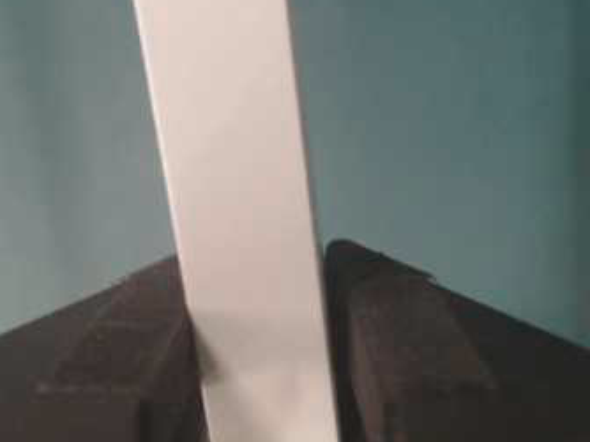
depth of the board at pixel (228,158): 11.5 cm
farther of the surface at (204,78) and the surface at (124,144): the surface at (124,144)
point-to-point distance the surface at (537,73)–the board at pixel (228,158): 38.0 cm
the surface at (537,73) camera depth: 47.6 cm
range to the surface at (514,237): 50.5 cm
far object the surface at (11,278) vs the surface at (225,373): the surface at (11,278)
